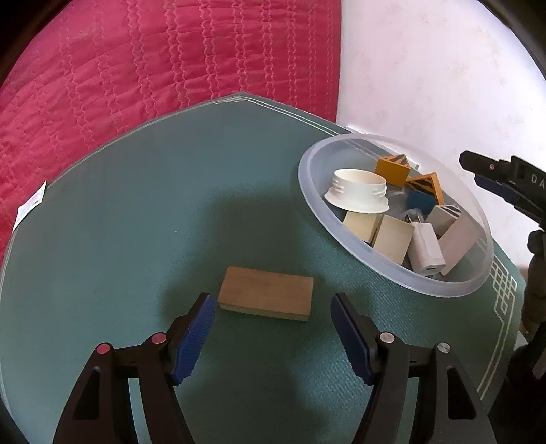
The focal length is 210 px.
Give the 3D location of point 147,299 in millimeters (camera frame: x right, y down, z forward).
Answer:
(-100, 47, 139)

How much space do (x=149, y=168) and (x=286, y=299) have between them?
0.905 ft

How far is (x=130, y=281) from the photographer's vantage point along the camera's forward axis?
5.81 inches

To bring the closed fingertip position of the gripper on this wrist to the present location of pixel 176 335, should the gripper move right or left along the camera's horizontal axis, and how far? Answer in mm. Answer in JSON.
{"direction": "left", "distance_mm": 40}

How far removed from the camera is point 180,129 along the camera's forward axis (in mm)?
345

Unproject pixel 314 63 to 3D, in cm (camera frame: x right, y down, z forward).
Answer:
(15.7, -68.8, 59.2)

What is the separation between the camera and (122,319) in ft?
0.413

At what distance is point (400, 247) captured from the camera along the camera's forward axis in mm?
147

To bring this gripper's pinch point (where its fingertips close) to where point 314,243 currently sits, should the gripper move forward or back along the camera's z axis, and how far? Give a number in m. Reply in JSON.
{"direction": "forward", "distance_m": 0.042}

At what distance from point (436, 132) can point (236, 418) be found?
2.947 feet

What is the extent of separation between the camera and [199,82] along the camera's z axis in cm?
45.6

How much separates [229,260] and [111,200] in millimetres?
206

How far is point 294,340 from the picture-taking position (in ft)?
0.406

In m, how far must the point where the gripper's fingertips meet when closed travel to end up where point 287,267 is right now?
0.032

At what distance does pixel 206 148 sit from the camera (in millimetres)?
282

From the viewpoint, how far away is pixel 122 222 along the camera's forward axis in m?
0.192

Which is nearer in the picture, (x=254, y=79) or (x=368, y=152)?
(x=368, y=152)

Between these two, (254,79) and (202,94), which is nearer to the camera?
(202,94)

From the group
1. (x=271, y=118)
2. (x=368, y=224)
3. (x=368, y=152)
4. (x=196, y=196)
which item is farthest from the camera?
(x=271, y=118)

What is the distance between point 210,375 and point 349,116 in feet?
3.441

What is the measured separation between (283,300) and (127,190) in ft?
0.830

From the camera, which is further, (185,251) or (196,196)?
(196,196)

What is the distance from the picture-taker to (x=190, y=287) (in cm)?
14.7

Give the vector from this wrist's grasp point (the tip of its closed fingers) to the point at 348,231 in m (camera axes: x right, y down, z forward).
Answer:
(0.049, -0.040, 0.002)

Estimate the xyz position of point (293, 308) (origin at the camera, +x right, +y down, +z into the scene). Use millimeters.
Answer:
(11, 41, 119)

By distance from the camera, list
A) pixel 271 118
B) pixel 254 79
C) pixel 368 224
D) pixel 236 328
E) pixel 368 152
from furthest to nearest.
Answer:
pixel 254 79 → pixel 271 118 → pixel 368 152 → pixel 368 224 → pixel 236 328

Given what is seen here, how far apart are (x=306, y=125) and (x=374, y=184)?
0.240 metres
